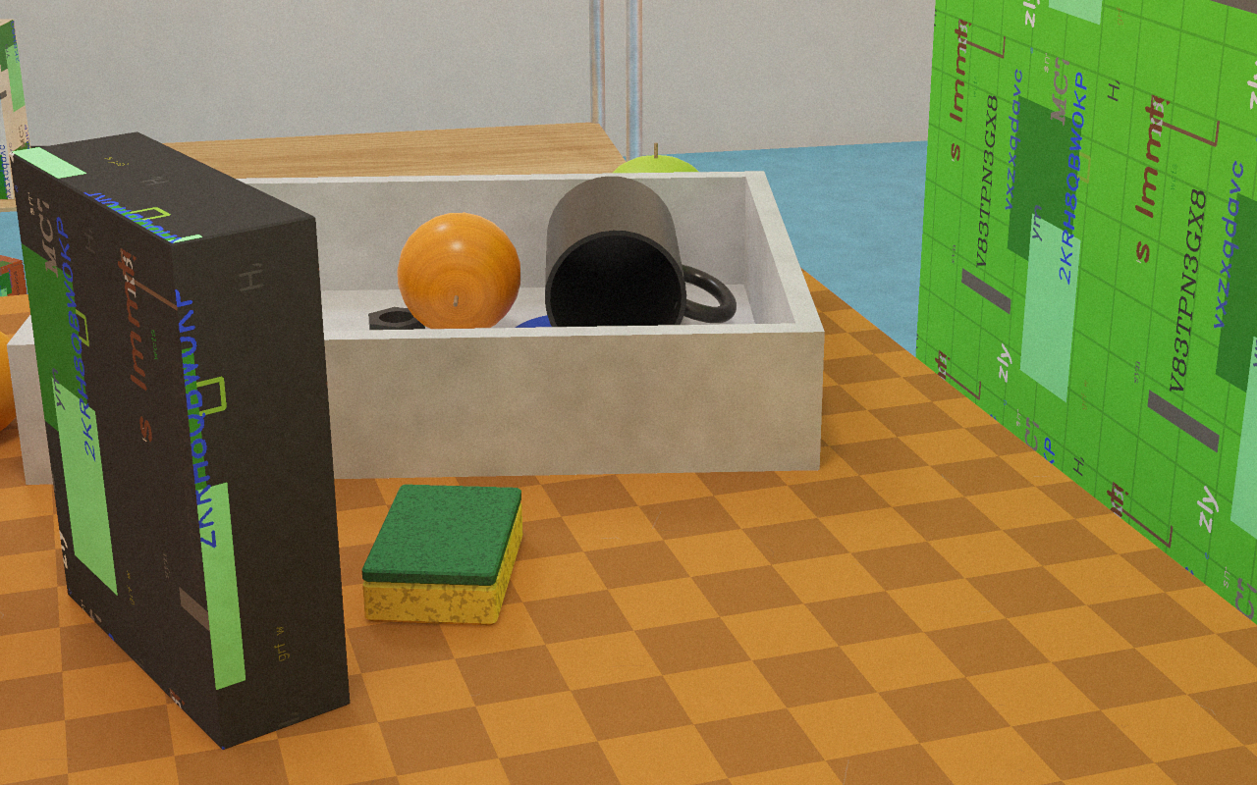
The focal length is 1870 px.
- depth from camera for the mug @ (622, 263)
A: 116.2 cm
B: 958.3 cm
C: 234.8 cm
D: 474.3 cm
- A
- Determine the distance from the sponge @ (444, 555) to the mug @ (622, 263).
A: 80.1 cm
B: 162.7 cm
C: 39.4 cm
- C
- Which has the larger distance to the camera, the box @ (189, 425) or the sponge @ (444, 555)?
A: the box
B: the sponge
- B
- Okay, the surface at (406, 574) versus the surface at (1066, 83): which one's closer to the camera?
A: the surface at (1066, 83)
B: the surface at (406, 574)
- B
